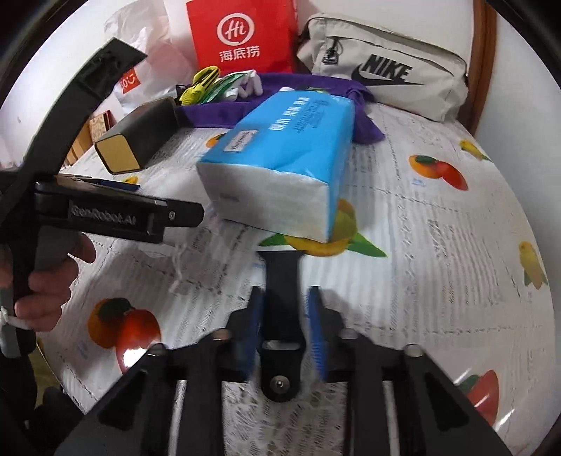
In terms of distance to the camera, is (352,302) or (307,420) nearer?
(307,420)

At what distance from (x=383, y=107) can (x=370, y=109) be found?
0.158ft

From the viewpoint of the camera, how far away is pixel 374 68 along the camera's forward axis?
279 mm

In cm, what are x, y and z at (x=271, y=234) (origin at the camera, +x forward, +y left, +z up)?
(15.6, 1.0, 0.3)

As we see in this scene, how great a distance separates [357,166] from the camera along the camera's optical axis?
0.20 m

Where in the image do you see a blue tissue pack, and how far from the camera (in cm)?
(284, 158), 11.7 cm

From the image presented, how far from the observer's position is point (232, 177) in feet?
0.41

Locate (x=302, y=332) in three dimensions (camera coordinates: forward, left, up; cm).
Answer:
(11.3, -1.0, -5.3)

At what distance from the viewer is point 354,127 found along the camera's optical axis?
21.6 centimetres

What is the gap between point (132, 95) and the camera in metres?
0.35

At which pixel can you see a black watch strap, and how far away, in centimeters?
[282, 281], 13.3 centimeters

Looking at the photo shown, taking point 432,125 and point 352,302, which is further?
point 432,125

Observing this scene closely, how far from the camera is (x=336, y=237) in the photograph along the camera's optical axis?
15.1cm

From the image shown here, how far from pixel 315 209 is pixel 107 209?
11.4cm

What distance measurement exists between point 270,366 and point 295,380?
16 millimetres

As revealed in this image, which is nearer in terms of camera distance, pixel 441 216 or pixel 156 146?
pixel 441 216

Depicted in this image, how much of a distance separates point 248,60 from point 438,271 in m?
0.51

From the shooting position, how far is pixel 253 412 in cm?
8.6

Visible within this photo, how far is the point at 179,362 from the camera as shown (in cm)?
6.3
